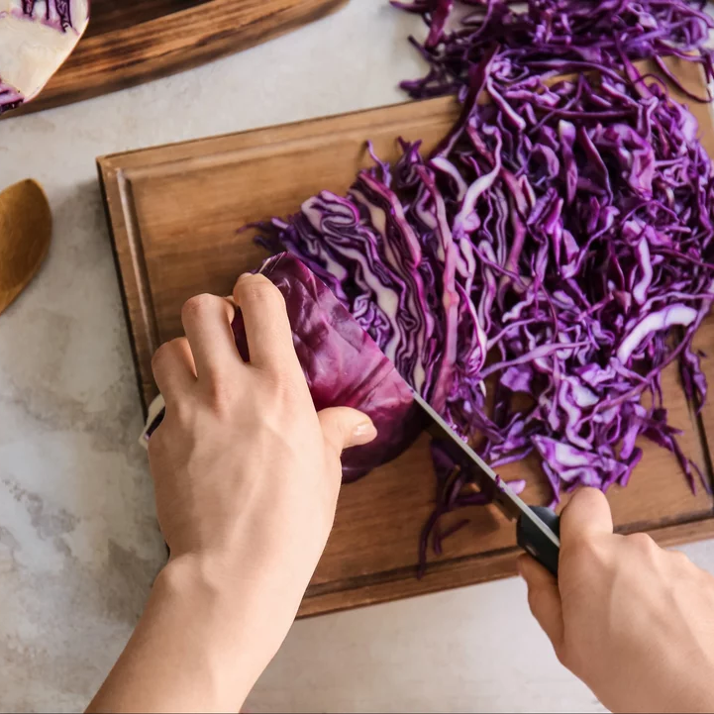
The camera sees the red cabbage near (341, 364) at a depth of 519 mm.
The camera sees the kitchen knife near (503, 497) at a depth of 525 mm.
